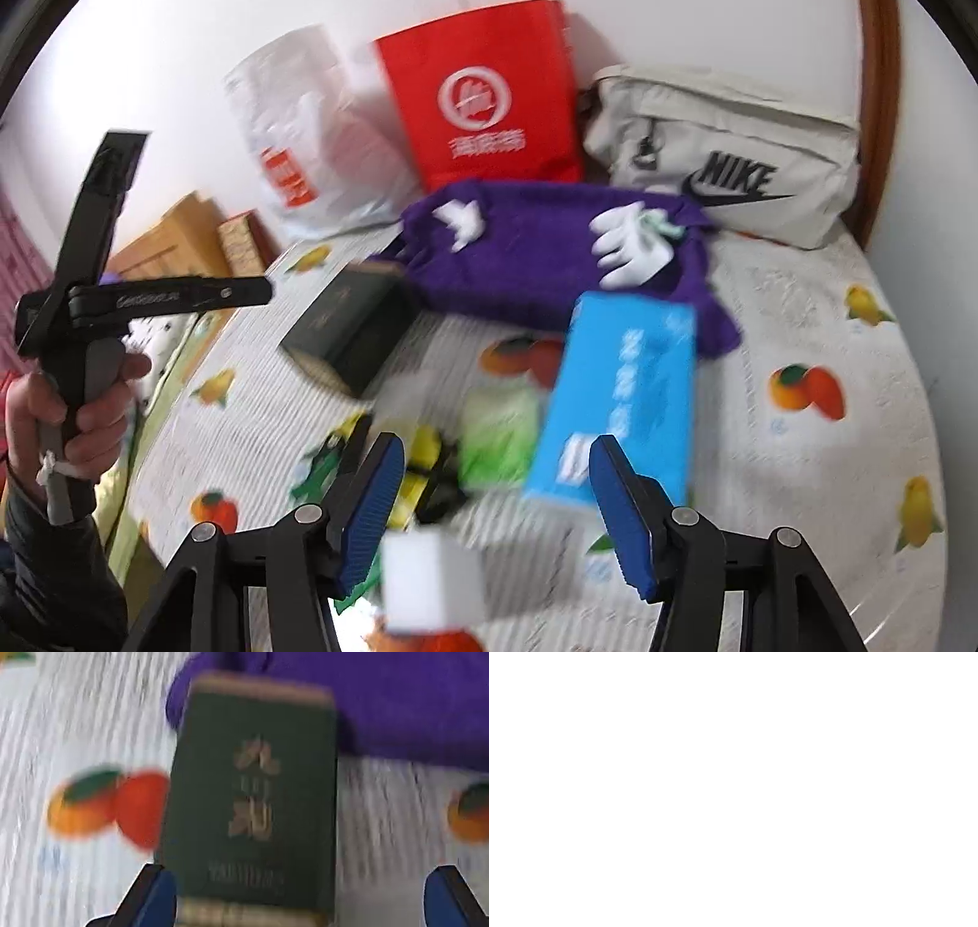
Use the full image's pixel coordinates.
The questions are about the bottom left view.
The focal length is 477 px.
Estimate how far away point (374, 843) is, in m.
0.28
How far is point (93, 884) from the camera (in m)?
0.23
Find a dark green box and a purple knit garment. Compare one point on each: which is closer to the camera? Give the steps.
Dark green box: at (258, 811), depth ~ 20.6 cm
Purple knit garment: at (409, 671), depth ~ 35.0 cm
Compare the depths: 20.6 < 35.0
Closer to the camera: dark green box
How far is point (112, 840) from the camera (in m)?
0.25
